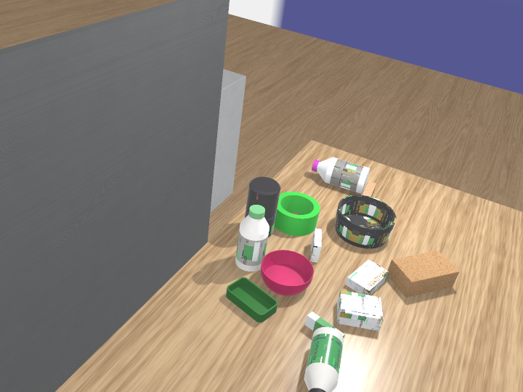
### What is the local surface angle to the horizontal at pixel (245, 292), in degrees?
about 0°

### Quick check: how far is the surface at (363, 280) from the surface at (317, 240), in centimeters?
about 12 centimeters

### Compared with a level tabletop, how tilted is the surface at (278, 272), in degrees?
about 0°

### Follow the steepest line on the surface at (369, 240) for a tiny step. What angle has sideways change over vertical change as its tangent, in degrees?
about 5°

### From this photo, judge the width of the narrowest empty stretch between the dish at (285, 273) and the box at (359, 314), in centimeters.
about 6 centimeters

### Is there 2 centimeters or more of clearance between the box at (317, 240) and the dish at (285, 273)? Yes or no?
yes

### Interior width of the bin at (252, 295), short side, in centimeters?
about 4 centimeters

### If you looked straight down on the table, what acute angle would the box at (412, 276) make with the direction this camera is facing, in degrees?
about 63°

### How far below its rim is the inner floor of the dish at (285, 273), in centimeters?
about 3 centimeters

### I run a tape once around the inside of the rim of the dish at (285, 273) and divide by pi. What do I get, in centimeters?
about 10 centimeters

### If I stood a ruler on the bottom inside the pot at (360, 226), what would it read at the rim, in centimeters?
about 5 centimeters

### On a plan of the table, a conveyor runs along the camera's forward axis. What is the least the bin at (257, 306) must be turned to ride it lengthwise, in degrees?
about 52°

